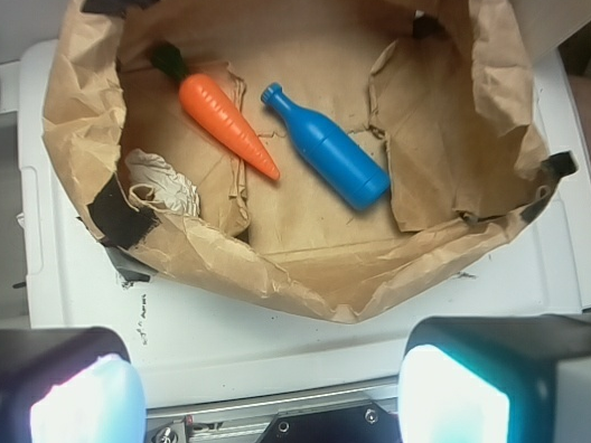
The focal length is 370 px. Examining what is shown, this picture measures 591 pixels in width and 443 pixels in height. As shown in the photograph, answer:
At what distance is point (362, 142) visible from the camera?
285mm

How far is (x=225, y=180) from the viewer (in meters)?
0.268

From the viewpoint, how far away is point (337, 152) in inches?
10.07

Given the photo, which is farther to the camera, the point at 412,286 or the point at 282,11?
the point at 282,11

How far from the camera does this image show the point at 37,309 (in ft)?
0.815

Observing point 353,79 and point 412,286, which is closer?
point 412,286

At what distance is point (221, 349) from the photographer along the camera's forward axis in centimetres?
25.9

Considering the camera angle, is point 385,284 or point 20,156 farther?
point 20,156

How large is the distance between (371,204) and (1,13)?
29.8 cm

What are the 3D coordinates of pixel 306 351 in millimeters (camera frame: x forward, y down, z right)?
(264, 93, 8)

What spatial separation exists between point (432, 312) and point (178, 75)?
0.830ft

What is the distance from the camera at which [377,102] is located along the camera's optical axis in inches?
11.12

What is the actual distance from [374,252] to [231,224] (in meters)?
0.105

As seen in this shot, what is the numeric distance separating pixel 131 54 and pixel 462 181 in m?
0.259

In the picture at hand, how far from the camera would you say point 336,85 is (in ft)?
0.946

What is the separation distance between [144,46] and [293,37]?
114 millimetres

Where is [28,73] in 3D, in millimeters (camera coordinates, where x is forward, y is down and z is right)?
(268, -121, -215)

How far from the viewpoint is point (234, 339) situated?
26.0cm

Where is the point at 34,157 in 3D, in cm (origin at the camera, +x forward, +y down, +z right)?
(26.0, -5.0, -20.1)

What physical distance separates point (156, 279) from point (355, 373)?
15.8 cm

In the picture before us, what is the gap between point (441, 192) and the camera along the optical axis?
0.283 meters
